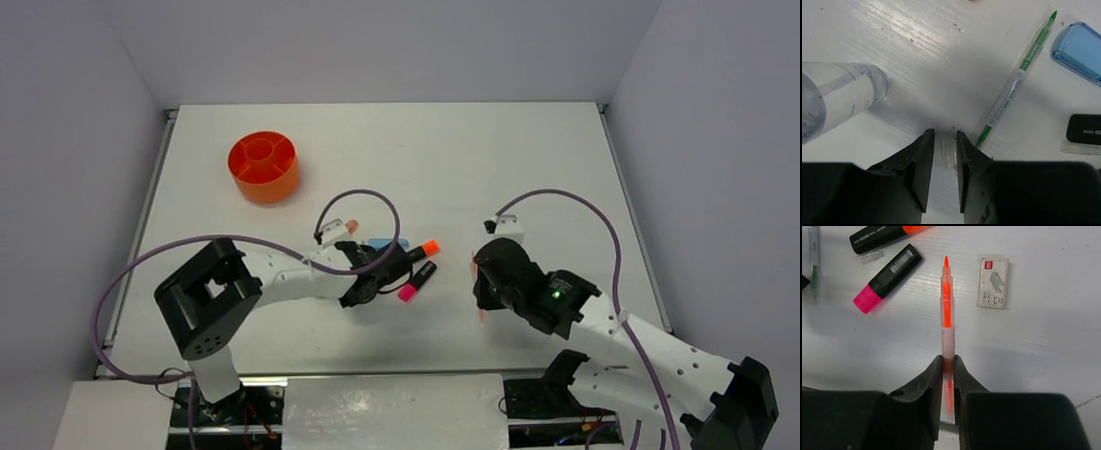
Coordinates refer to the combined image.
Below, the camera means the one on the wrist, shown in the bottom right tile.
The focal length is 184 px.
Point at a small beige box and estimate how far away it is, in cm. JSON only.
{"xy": [993, 282], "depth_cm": 20.1}
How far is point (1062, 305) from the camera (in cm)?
20.9
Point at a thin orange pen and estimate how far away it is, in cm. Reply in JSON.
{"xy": [947, 314], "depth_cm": 12.6}
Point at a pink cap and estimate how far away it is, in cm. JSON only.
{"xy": [867, 299], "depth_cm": 23.1}
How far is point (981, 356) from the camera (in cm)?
23.5
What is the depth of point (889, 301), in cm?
24.3
